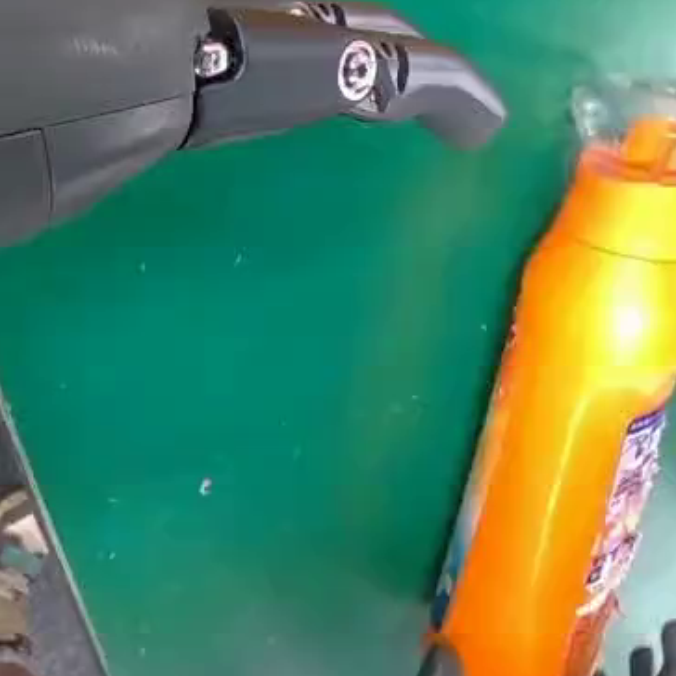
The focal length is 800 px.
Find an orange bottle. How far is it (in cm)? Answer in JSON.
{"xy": [578, 439], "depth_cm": 30.6}
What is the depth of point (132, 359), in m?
0.24
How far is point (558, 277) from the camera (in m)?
0.29
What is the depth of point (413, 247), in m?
0.28
